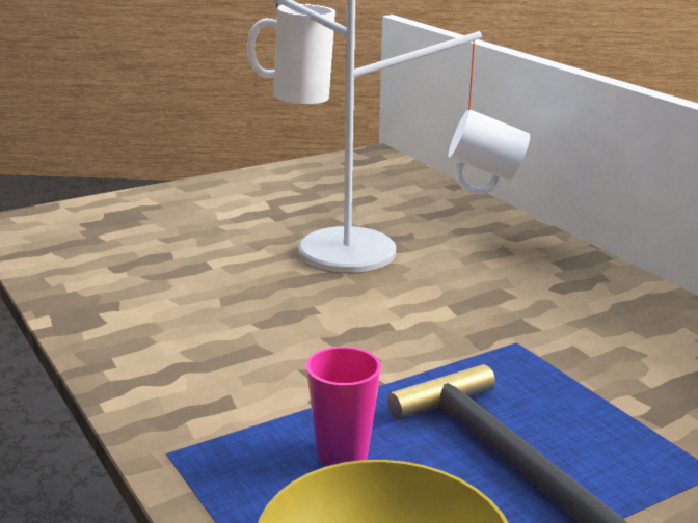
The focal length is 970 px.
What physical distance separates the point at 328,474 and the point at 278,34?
0.632m

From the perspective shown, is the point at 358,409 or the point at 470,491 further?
the point at 358,409

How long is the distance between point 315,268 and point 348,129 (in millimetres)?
182

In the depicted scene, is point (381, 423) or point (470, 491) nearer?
point (470, 491)

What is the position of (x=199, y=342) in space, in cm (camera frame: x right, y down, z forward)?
(-16.4, 9.0, 106.8)

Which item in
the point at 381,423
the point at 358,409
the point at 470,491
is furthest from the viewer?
the point at 381,423

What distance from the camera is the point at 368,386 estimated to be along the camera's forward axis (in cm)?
82.7

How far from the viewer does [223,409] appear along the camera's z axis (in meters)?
0.949

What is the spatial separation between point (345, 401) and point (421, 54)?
55.2 cm

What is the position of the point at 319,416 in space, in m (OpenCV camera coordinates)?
(-0.026, 0.135, 0.844)

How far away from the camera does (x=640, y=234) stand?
4.113ft

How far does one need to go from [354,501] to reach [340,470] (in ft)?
0.091

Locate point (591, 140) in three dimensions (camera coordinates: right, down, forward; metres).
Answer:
(0.319, -0.159, 1.293)

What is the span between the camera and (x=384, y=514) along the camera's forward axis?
79.0cm

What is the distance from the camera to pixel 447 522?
77.4 centimetres

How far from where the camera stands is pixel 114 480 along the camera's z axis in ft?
2.880

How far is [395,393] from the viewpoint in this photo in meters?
0.930

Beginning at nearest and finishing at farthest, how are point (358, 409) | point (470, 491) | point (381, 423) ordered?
point (470, 491), point (358, 409), point (381, 423)

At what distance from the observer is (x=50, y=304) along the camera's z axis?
1.146 m

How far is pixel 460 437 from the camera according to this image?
2.994ft

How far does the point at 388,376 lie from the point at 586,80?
0.518 m

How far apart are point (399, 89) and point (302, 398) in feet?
2.682
